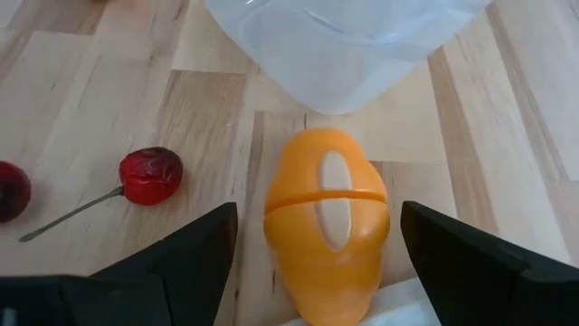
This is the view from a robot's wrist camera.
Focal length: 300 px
Operator: Would moving the red cherry at (x=14, y=181) leftward in the camera view bring it horizontally closer to the orange toy fruit at (x=327, y=225)?
Robot: no
Operator: If you subtract the horizontal image position of the orange toy fruit at (x=327, y=225) from that of the red cherry at (x=14, y=181), measured from the left edge, is the result positive?
Robot: no
